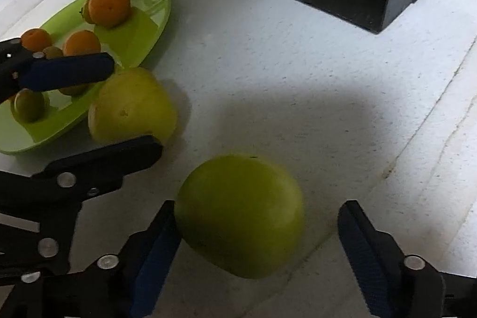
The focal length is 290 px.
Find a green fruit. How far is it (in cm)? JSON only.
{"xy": [240, 215], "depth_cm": 8.8}
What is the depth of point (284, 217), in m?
0.091
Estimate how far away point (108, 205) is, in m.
0.145
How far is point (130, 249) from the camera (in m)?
0.078
